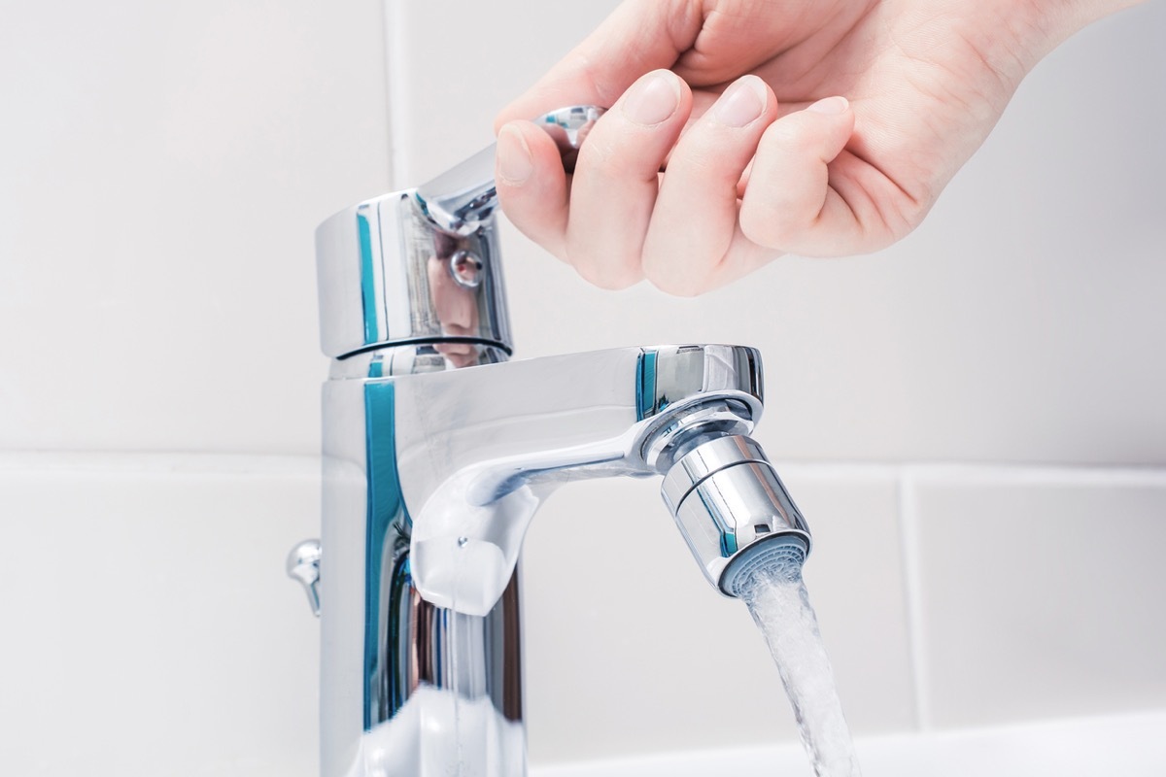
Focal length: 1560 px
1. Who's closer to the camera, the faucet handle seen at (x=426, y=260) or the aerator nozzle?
aerator nozzle
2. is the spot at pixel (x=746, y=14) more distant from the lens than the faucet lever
Yes
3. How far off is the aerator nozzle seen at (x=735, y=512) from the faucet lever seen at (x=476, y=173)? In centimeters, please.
11.2
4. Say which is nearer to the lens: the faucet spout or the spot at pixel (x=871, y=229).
faucet spout
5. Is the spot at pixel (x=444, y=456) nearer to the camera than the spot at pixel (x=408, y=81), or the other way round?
spot at pixel (x=444, y=456)
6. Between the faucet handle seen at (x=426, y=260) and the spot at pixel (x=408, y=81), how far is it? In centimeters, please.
13.8
